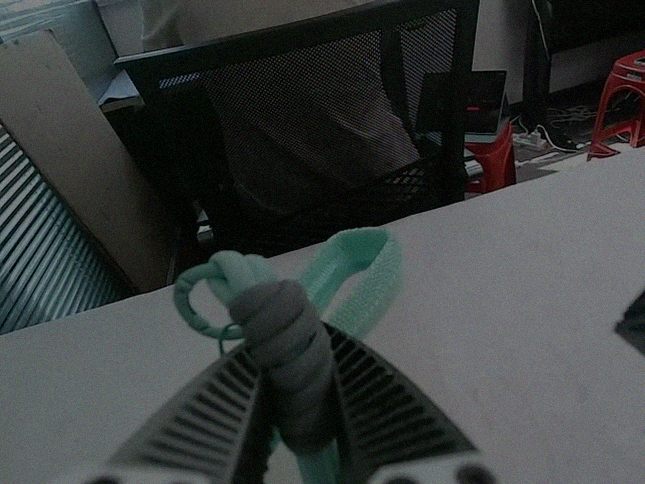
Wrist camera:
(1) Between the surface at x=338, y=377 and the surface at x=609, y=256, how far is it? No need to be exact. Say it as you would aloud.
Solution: fourteen inches
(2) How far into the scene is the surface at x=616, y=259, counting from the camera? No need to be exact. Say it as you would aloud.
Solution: fourteen inches
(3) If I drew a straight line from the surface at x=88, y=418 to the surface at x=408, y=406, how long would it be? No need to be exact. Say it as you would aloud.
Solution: thirteen inches
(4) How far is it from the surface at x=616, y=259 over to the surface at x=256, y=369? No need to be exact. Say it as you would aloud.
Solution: fourteen inches
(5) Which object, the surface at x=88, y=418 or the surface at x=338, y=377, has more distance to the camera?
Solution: the surface at x=88, y=418
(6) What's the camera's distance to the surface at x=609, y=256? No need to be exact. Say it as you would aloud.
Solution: fifteen inches
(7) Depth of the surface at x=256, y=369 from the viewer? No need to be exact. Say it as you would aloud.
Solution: four inches
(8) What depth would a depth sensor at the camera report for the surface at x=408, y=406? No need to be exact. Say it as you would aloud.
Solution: four inches
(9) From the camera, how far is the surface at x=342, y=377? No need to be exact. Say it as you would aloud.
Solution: four inches
